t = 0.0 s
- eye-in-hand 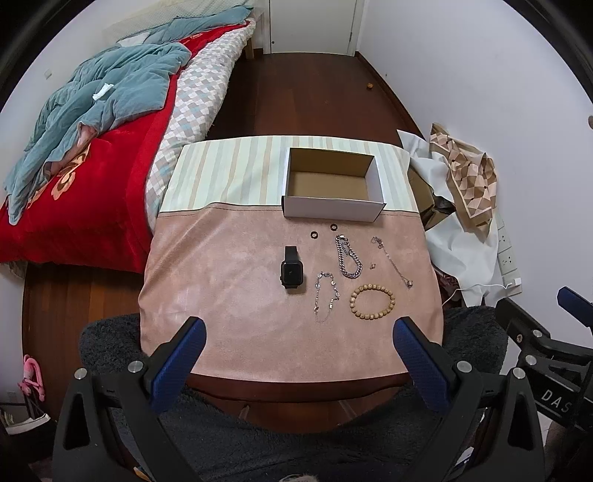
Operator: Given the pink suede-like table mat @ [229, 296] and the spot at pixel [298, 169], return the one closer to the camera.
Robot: Going with the pink suede-like table mat @ [229, 296].
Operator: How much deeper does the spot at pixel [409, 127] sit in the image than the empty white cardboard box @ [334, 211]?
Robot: by 80 cm
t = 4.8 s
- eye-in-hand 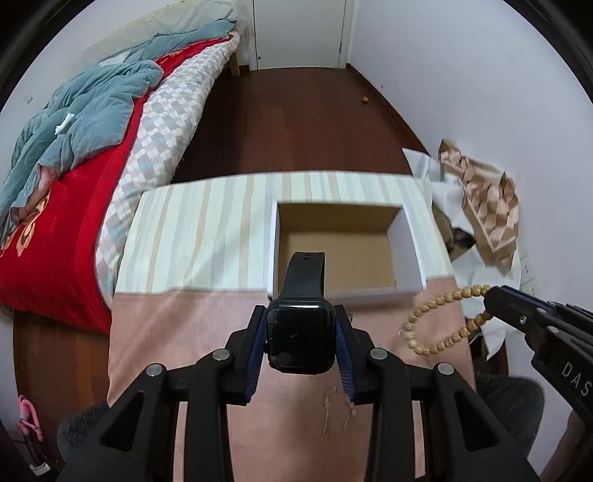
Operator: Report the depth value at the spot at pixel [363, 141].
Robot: It's roughly 115 cm from the lens.
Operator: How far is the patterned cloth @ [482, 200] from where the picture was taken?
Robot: It's roughly 61 cm from the lens.
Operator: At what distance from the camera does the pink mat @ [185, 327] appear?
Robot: Approximately 27 cm.
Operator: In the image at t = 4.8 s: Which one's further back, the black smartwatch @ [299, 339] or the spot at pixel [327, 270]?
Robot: The spot at pixel [327, 270] is deeper.
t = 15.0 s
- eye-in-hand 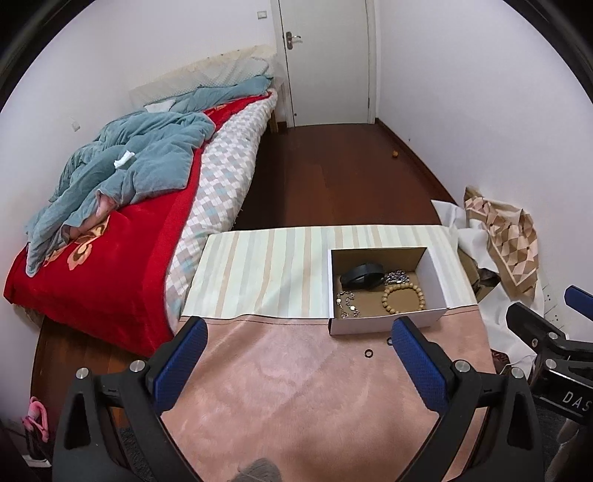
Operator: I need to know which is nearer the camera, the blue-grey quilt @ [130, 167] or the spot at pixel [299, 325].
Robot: The spot at pixel [299, 325].
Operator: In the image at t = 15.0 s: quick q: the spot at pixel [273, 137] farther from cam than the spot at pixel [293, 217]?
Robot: Yes.
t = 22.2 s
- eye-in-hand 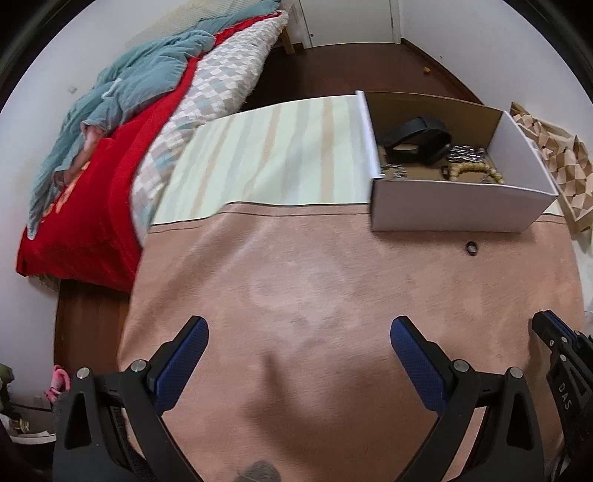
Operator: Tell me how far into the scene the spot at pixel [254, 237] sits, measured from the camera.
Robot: Roughly 21 cm from the viewpoint.
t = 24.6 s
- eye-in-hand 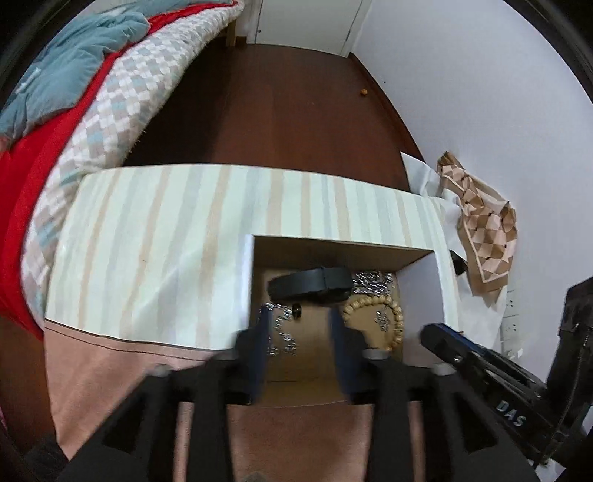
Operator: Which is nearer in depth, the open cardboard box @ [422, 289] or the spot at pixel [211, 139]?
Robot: It looks like the open cardboard box @ [422, 289] is nearer.
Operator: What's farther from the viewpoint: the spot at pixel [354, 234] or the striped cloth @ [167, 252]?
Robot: That's the spot at pixel [354, 234].
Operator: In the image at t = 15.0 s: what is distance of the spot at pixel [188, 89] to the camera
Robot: Estimated at 156 cm.
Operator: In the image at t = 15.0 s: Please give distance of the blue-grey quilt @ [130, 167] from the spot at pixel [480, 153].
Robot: My estimate is 146 cm.
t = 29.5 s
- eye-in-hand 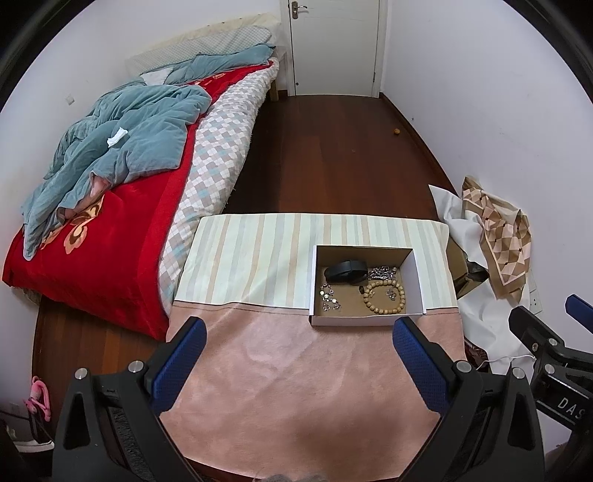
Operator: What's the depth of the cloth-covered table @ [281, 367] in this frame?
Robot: Close to 34 cm.
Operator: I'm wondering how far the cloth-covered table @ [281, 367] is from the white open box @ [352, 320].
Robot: The distance is about 14 cm.
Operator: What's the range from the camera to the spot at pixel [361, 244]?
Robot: Estimated at 46 cm.
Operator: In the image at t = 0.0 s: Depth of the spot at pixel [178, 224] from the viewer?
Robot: 42 cm or so.
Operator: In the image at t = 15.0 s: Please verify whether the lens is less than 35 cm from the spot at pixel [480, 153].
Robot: No.
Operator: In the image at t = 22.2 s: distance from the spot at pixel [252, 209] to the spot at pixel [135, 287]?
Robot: Roughly 18 cm in a straight line.
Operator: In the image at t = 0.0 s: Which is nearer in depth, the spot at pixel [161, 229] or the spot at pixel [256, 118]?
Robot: That's the spot at pixel [161, 229].
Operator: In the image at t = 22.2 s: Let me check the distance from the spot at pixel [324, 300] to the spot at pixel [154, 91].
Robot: Roughly 60 cm in a straight line.
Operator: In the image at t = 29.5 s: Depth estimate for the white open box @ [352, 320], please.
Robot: About 33 cm from the camera.
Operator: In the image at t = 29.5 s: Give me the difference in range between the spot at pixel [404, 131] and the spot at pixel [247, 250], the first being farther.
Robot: 104 cm more distance.
